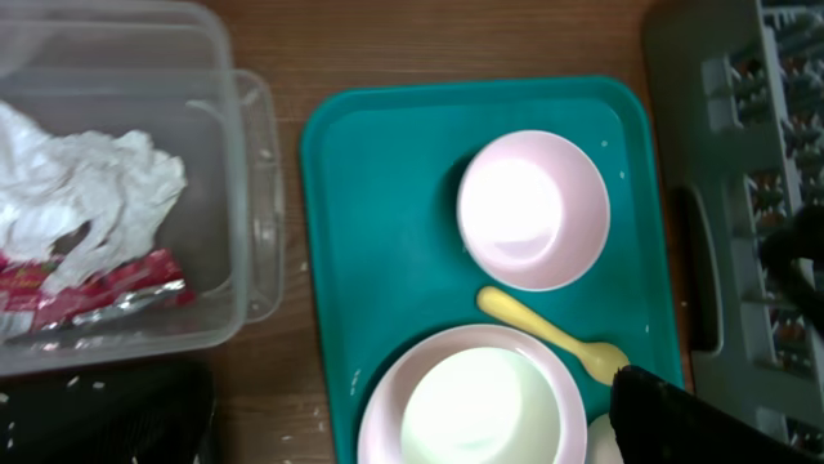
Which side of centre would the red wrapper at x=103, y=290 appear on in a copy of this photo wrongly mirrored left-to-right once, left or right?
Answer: Right
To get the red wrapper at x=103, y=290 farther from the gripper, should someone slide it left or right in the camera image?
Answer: Left
